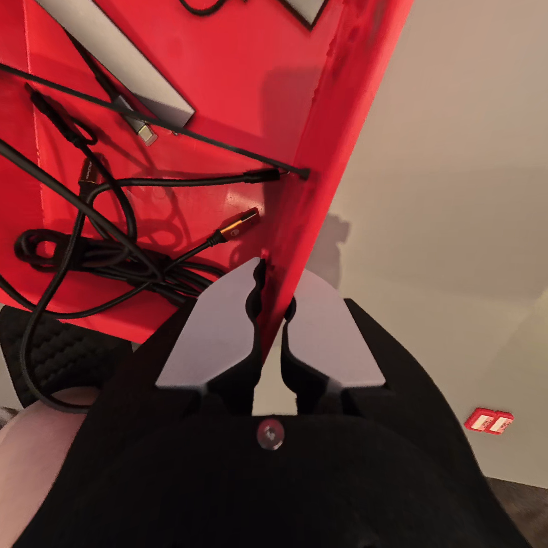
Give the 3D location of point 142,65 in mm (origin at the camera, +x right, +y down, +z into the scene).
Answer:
(-76, -120, 132)

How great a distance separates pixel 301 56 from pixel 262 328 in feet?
0.52

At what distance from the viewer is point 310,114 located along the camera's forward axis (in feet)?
0.47

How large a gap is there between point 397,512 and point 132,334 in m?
0.19

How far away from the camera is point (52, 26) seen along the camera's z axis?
0.14 meters

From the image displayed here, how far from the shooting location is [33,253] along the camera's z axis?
17.4 cm

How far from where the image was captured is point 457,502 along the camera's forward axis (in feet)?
0.14

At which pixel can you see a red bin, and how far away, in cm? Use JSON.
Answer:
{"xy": [237, 74], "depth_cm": 14.0}

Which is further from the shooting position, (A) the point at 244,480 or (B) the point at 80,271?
(B) the point at 80,271

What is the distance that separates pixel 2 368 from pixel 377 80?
1.431 ft

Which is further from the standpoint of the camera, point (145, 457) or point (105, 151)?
point (105, 151)

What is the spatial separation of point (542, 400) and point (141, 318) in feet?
1.48

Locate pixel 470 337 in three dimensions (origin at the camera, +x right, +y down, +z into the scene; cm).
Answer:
(18.1, 5.9, 21.2)

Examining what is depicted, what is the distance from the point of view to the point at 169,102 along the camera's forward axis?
0.14m

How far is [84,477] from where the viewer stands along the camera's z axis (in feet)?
0.15

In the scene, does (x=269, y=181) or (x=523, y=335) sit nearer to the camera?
(x=269, y=181)

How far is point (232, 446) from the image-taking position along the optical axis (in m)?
0.05

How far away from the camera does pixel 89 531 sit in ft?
0.12
